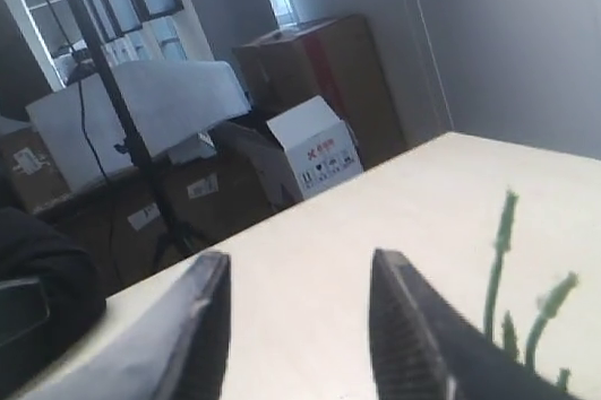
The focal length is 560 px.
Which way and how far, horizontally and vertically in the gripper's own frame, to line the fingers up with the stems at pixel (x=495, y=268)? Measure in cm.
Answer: Right 17.9 centimetres, then down 21.5 centimetres.
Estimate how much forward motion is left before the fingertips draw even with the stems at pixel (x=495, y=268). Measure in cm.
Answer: 33.6 centimetres.
